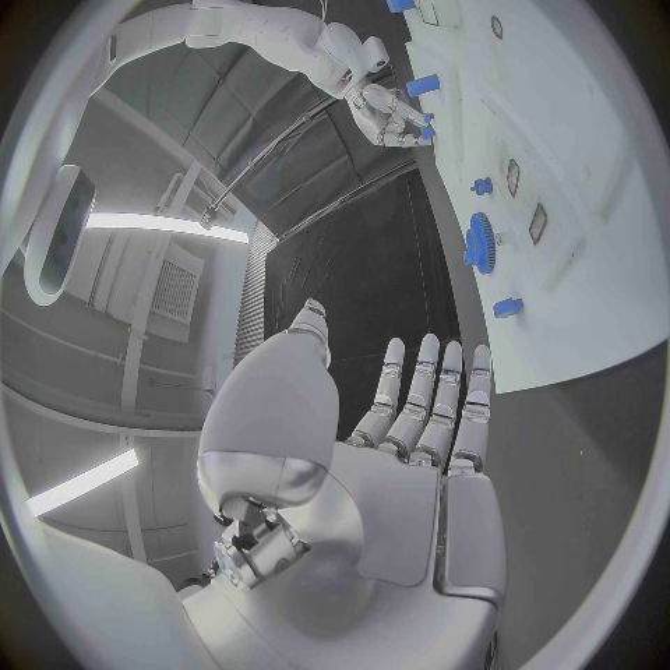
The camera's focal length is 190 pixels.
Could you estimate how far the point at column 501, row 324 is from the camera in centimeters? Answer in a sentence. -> From where the picture was taken, the point at column 501, row 324 is about 16.5cm away.
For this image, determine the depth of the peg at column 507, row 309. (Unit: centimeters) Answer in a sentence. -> Relative to the camera, the peg at column 507, row 309 sits at a depth of 11.8cm.
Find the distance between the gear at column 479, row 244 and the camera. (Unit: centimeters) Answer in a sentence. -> The distance between the lens and the gear at column 479, row 244 is 16.8cm.
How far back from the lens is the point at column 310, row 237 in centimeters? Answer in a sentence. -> From where the picture was taken, the point at column 310, row 237 is about 141.1cm away.
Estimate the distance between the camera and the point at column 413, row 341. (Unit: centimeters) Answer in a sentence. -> The depth of the point at column 413, row 341 is 82.1cm.
